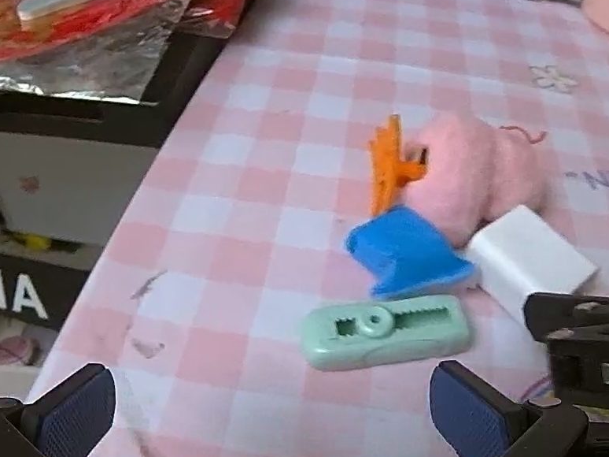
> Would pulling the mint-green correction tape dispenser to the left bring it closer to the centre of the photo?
yes
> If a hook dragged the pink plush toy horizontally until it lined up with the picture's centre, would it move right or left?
left
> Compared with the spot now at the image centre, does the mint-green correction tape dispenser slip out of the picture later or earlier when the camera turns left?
earlier
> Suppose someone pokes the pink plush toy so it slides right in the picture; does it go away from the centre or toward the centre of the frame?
away from the centre
